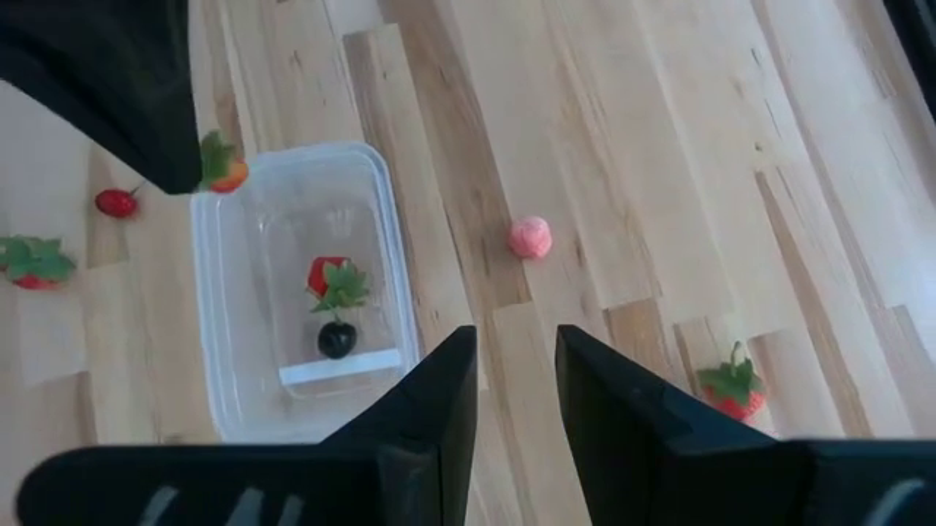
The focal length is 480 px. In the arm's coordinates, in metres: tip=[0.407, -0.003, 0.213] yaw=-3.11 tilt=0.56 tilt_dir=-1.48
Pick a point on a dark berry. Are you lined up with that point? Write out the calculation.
Dark berry: at (338, 339)
Going straight down, the gripper lands at: (504, 355)
Offset right in the image ≈ -0.108 m
Offset up in the image ≈ 0.009 m
Image right, in the arm's axes = (cos(yaw), sin(yaw)) = (cos(-3.11), sin(-3.11)) = (-1.000, -0.032)
Image up, in the arm's axes = (-sin(yaw), cos(yaw)) = (0.032, -1.000)
Move = offset right × image right + offset up × image up = -0.108 × (-1.000, -0.032) + 0.009 × (0.032, -1.000) = (0.108, -0.006) m
Goal = tip + move = (0.407, -0.003) + (0.108, -0.006) = (0.515, -0.009) m
Distance to move = √(0.108² + (-0.006)²) = 0.108 m
Lined up (within 0.02 m)? 0.108 ≥ 0.02, so no
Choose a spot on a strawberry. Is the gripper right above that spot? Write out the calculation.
Strawberry: at (334, 278)
Going straight down, the gripper lands at: (504, 355)
Offset right in the image ≈ -0.108 m
Offset up in the image ≈ 0.047 m
Image right, in the arm's axes = (cos(yaw), sin(yaw)) = (cos(-3.11), sin(-3.11)) = (-1.000, -0.032)
Image up, in the arm's axes = (-sin(yaw), cos(yaw)) = (0.032, -1.000)
Move = offset right × image right + offset up × image up = -0.108 × (-1.000, -0.032) + 0.047 × (0.032, -1.000) = (0.110, -0.044) m
Goal = tip + move = (0.407, -0.003) + (0.110, -0.044) = (0.517, -0.047) m
Distance to move = √(0.110² + (-0.044)²) = 0.118 m
Lined up (within 0.02 m)? 0.118 ≥ 0.02, so no
